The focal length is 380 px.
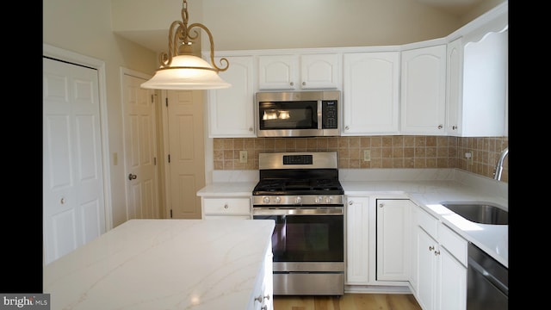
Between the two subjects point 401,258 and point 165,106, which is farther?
point 165,106

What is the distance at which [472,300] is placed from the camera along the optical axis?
1814 millimetres

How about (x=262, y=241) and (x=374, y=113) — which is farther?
(x=374, y=113)

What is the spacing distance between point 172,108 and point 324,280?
8.83ft

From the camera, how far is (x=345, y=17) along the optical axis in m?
3.41

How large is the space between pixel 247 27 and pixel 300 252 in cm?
207

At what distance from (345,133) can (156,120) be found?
2344 millimetres

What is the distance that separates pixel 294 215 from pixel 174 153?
2157 millimetres

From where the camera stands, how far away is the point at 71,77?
2.87 meters

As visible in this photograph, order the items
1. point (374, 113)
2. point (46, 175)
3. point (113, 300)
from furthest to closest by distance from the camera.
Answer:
point (374, 113)
point (46, 175)
point (113, 300)

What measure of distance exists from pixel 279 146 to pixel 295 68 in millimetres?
743

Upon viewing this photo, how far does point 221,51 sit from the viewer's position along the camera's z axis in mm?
3291

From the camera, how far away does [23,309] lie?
1.11 ft

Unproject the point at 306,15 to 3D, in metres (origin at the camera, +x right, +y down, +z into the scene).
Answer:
(0.29, -1.28, 3.43)

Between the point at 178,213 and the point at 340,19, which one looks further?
the point at 178,213

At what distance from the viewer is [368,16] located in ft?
11.2

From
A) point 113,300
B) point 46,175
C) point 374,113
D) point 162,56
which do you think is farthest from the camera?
point 374,113

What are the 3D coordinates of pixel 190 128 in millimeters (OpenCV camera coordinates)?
(-1015, -314, 4500)

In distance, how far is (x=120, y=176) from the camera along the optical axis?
358cm

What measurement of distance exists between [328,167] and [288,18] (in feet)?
4.63

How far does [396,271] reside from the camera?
119 inches

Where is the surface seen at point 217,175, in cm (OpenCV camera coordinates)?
(-55, 19, 354)

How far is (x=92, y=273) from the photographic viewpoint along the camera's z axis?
1346 millimetres
